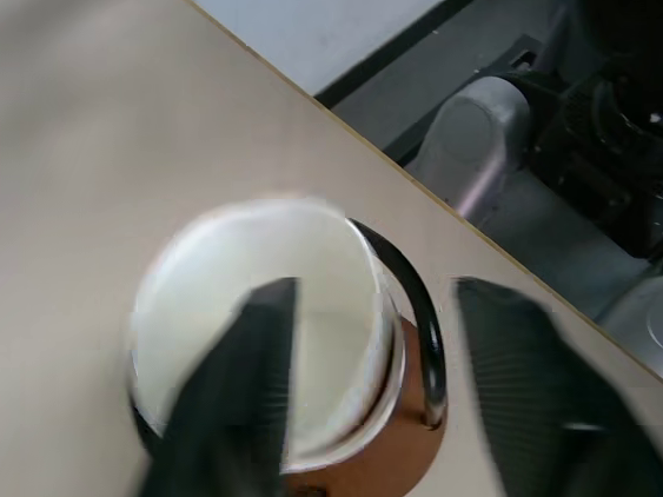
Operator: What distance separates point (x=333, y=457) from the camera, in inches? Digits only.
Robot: 5.2
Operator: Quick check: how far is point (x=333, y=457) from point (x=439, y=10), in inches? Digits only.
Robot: 48.8
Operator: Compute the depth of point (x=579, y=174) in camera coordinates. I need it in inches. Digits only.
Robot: 17.1
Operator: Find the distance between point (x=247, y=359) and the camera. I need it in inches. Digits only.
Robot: 2.8
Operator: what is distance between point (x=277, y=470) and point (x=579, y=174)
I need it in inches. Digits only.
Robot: 17.4
